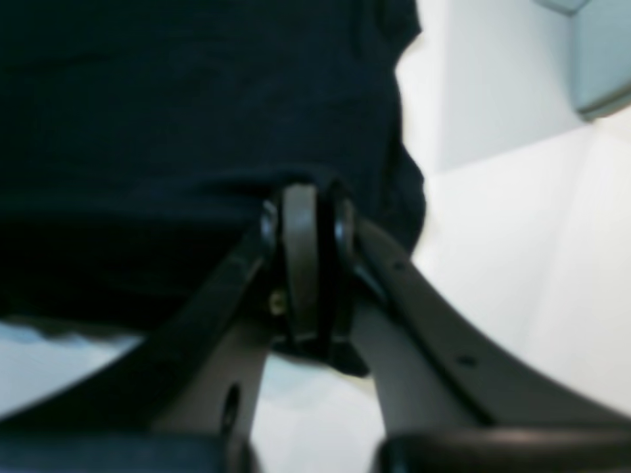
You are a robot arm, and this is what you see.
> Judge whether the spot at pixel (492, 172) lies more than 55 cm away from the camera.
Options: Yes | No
No
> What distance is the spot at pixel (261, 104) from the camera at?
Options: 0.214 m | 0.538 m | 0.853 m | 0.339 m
0.214 m
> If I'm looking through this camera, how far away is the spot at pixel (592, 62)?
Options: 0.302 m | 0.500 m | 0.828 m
0.302 m
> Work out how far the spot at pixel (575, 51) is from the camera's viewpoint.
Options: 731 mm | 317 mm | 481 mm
317 mm
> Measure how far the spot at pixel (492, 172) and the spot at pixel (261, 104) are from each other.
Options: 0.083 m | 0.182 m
0.182 m
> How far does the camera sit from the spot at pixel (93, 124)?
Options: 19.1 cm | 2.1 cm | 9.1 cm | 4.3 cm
19.1 cm
